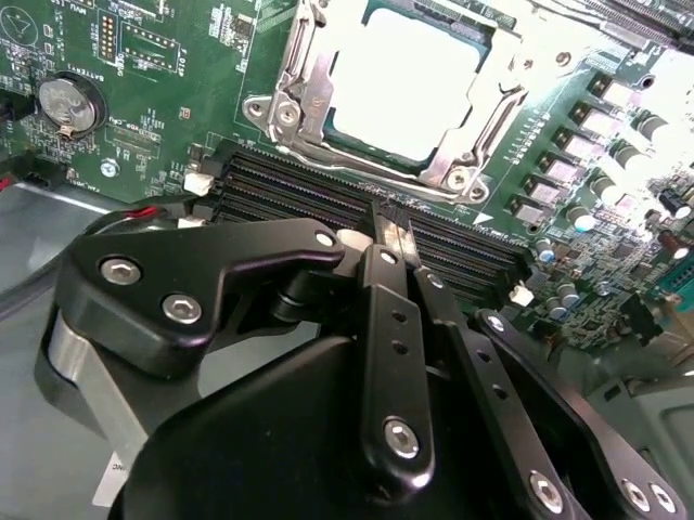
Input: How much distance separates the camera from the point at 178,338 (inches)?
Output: 3 in
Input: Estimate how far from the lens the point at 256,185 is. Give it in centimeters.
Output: 18 cm
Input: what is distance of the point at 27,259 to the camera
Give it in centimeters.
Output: 15 cm
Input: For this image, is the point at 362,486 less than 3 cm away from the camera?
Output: no
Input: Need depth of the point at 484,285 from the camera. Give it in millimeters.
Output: 202 mm
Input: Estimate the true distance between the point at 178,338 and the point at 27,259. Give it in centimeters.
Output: 13 cm
